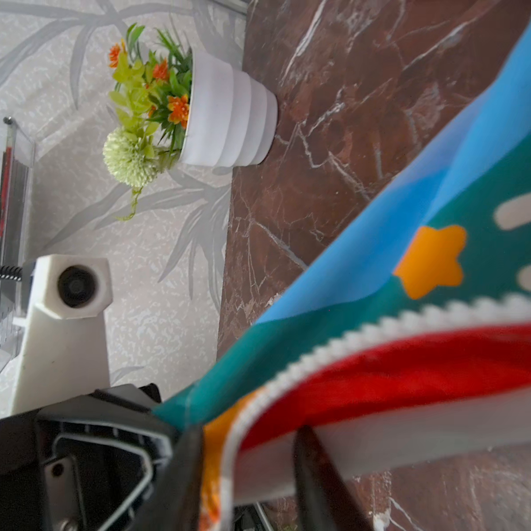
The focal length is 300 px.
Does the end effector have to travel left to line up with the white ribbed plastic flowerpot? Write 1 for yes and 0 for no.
1

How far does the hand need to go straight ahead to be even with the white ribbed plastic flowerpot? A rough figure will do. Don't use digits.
Three hundred thirty millimetres.

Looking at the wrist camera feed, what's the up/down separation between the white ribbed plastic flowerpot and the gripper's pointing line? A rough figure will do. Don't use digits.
Up sixty-five millimetres.

